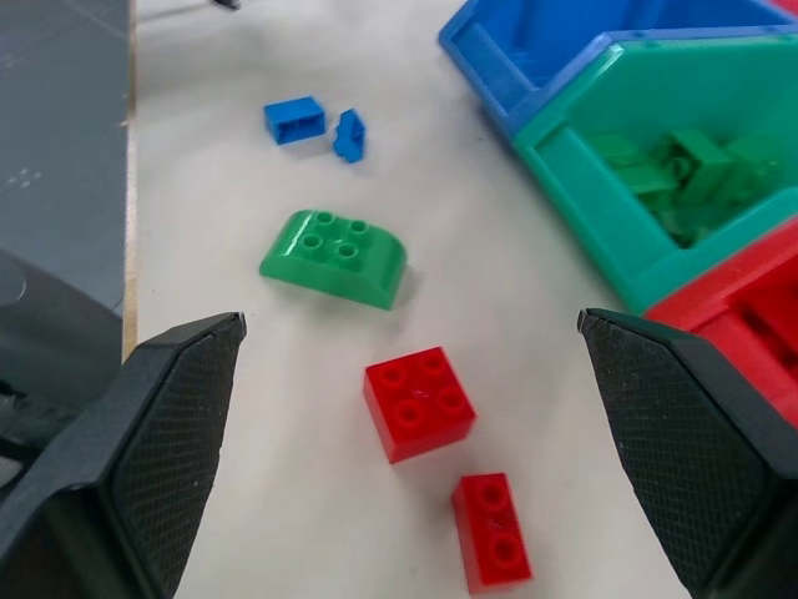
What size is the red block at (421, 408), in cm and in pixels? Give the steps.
Real size ~ 3.5 cm
Edge pixels: (402, 357), (435, 447)
Size in pixels = sqrt((435 - 402)**2 + (447 - 357)**2) = 96 px
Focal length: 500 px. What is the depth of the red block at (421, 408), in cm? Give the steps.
Depth = focal length * real size / size in pixels = 500 * 3.5 / 96 = 18.2 cm
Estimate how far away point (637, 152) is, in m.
0.254
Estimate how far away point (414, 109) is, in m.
0.327
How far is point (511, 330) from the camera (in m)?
0.221
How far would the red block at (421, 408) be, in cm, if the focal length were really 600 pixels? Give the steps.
Depth = focal length * real size / size in pixels = 600 * 3.5 / 96 = 21.9 cm
